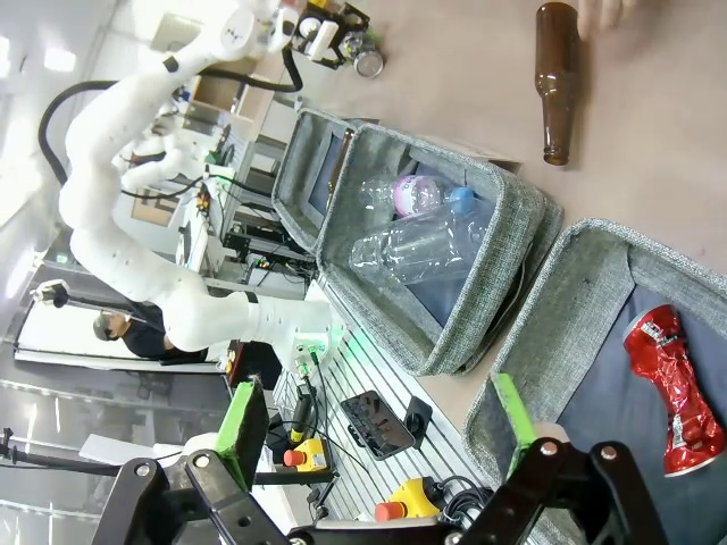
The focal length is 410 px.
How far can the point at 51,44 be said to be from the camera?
2.40 m

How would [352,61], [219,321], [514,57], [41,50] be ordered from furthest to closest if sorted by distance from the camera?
1. [41,50]
2. [219,321]
3. [352,61]
4. [514,57]

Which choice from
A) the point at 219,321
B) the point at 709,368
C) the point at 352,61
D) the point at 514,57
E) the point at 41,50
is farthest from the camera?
the point at 41,50

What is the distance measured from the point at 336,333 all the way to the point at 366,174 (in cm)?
48.4

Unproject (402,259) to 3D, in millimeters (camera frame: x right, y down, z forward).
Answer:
(54, -30, 574)

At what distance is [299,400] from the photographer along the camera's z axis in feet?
3.25

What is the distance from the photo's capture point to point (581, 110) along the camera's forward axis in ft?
1.20

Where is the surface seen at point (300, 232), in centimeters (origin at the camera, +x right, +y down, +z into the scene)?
(-11.7, -8.9, 74.8)

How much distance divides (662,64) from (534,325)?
29.2 cm

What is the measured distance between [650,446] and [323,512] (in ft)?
2.80

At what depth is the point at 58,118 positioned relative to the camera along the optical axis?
287.3cm

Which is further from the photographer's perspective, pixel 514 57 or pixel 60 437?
pixel 60 437

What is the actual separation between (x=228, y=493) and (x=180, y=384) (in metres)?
3.82

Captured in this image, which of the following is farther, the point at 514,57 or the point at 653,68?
the point at 514,57

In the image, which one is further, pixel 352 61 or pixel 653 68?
pixel 352 61

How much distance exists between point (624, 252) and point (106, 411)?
12.166 ft

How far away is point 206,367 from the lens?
3.52 m

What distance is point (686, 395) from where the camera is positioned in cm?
21.3

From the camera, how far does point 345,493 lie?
848 mm

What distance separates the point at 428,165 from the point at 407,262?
13.9cm

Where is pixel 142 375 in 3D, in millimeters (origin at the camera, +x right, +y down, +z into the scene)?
(-1994, 852, 3278)

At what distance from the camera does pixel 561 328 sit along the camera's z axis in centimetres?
33.8

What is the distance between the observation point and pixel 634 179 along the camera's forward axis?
1.026 ft
